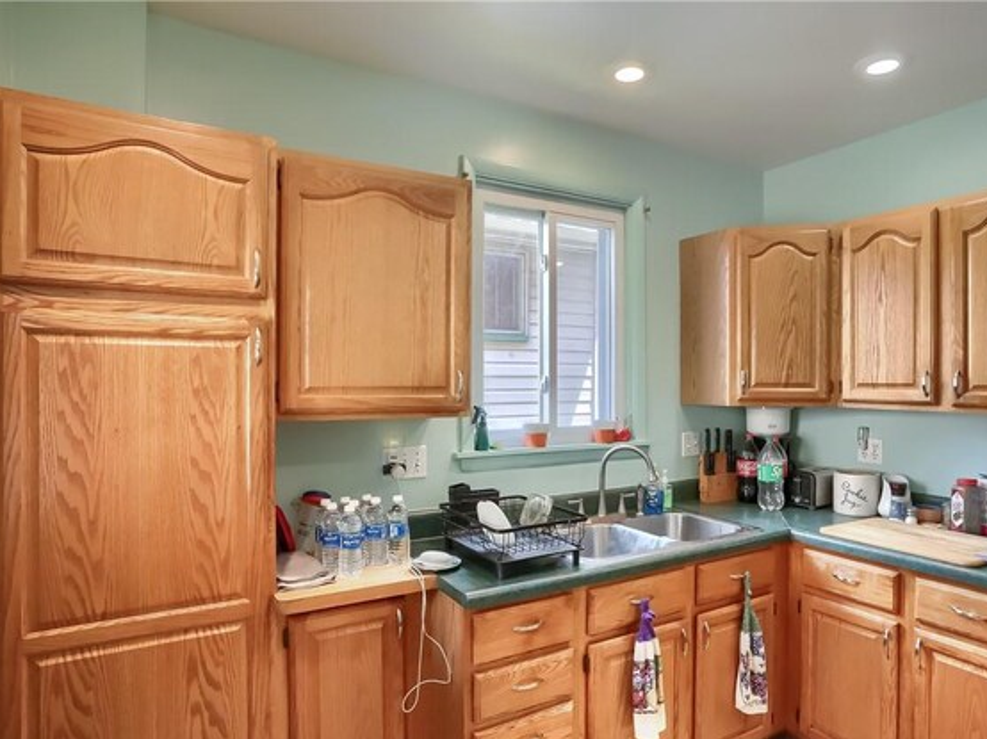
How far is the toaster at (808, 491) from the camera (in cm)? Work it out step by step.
Endpoints: (789, 489), (832, 488)
Real size ≈ 19.0 cm
Size in the image = √((832 − 789)² + (489 − 488)²) = 43 px
Focal length ≈ 640 px
Distance from the camera = focal length × real size / size in the image = 640 × 19.0 / 43 = 282.8 cm
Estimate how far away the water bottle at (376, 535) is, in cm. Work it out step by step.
Endpoints: (374, 495), (375, 566)
Real size ≈ 21.0 cm
Size in the image = √((375 − 374)² + (566 − 495)²) = 71 px
Distance from the camera = focal length × real size / size in the image = 640 × 21.0 / 71 = 189.3 cm
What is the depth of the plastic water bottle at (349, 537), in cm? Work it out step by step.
Endpoints: (350, 498), (350, 576)
Real size ≈ 22.4 cm
Size in the image = 576 − 498 = 78 px
Distance from the camera = focal length × real size / size in the image = 640 × 22.4 / 78 = 183.8 cm
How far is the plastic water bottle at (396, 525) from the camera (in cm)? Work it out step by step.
Endpoints: (396, 494), (398, 565)
Real size ≈ 21.6 cm
Size in the image = √((398 − 396)² + (565 − 494)²) = 71 px
Distance from the camera = focal length × real size / size in the image = 640 × 21.6 / 71 = 194.7 cm
